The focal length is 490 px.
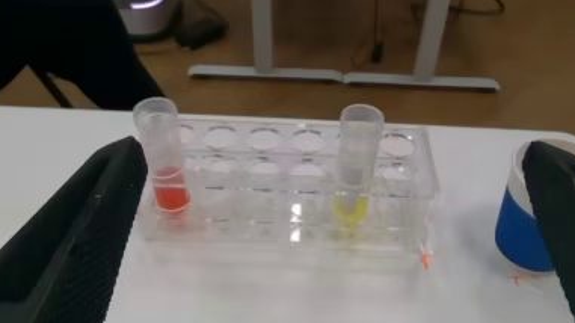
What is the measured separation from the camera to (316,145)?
41.5 cm

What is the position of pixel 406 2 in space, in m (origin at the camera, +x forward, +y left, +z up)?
(2.416, -0.588, 0.781)

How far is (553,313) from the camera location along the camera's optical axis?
0.365m

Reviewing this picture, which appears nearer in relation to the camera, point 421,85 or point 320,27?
point 421,85

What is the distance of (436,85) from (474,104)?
156 mm

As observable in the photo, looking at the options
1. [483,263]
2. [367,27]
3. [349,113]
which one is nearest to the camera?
[349,113]

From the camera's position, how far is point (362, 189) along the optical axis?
1.232ft

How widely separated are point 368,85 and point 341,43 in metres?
0.354

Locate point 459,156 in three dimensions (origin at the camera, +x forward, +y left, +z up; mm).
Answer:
(494, -175, 5)

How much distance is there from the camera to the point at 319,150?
41.3 centimetres

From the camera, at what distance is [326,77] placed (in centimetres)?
188.6

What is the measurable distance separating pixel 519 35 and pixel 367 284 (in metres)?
2.150

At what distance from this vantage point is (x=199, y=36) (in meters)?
2.089

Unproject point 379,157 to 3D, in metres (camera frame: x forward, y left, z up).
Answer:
(0.414, -0.078, 0.003)

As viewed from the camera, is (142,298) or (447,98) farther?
(447,98)

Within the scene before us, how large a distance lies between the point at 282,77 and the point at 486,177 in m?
1.468

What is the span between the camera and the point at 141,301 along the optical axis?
1.235 feet

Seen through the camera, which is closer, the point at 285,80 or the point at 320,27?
the point at 285,80

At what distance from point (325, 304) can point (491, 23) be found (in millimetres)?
2235

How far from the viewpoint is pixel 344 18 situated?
7.568 feet

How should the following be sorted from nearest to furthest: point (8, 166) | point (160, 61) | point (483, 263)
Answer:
1. point (483, 263)
2. point (8, 166)
3. point (160, 61)

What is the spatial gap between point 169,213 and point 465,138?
12.36 inches

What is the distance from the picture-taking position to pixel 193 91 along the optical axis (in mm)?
1852
